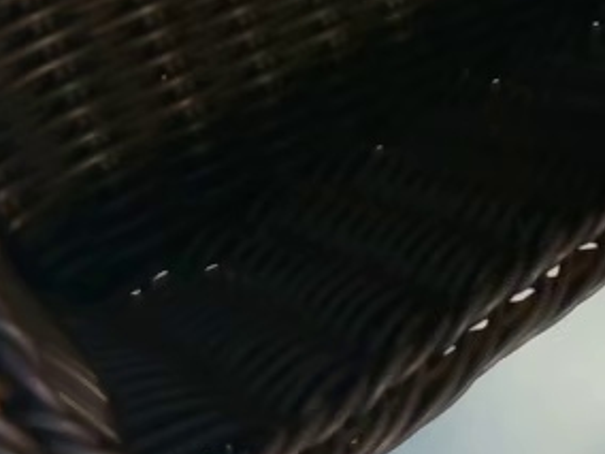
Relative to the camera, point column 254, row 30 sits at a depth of 10.3 inches.
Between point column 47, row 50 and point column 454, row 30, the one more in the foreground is point column 47, row 50.
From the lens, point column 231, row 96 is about 10.3 inches away.
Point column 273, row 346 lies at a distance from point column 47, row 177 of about 2.6 inches.
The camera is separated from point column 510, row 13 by 11.4 inches.
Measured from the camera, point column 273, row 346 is 8.5 inches away.
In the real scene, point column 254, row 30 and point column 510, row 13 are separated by 2.9 inches, point to point.
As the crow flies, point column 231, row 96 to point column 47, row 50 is 1.7 inches.
